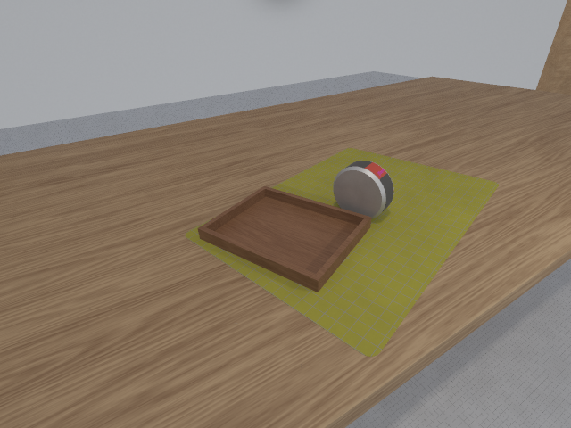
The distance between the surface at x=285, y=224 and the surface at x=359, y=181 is 12.3 cm.
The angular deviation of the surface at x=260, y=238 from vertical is 90 deg.
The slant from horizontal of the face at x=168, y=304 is 0 deg.
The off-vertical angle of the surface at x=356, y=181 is 0 deg.
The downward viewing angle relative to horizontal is 32 deg.
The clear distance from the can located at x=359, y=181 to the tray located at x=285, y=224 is 0.5 cm.
